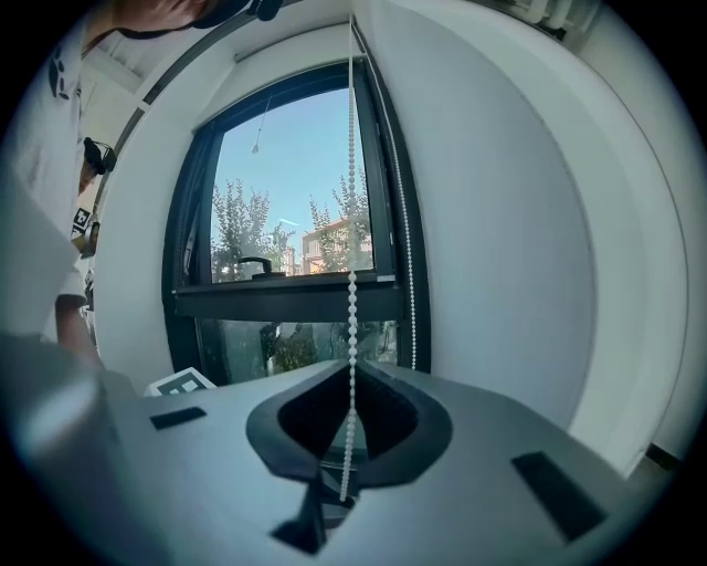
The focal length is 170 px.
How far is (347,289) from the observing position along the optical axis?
31.2 cm

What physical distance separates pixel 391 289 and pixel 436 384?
9.48 inches

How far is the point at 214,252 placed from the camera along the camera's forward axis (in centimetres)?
48.6

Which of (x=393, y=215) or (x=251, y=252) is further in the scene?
(x=251, y=252)

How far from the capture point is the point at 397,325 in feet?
1.053

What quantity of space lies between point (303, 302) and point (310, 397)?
276 mm

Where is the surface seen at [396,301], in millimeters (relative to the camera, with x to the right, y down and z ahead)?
(76, 37, 302)

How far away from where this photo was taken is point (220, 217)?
47.5cm

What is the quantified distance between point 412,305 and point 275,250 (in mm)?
390

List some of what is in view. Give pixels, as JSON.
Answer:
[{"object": "window glass", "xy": [293, 222]}, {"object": "chain", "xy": [351, 222]}]

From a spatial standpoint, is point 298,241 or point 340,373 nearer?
point 340,373

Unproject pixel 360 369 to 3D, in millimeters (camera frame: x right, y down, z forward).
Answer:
(3, 53, 93)

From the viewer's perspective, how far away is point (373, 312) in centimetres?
30.9

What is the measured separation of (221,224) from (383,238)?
1.837 ft

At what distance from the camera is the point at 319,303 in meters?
0.324

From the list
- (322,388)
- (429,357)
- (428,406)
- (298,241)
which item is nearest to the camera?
(428,406)

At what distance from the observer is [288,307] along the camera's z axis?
33.4 centimetres

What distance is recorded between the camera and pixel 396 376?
80 mm
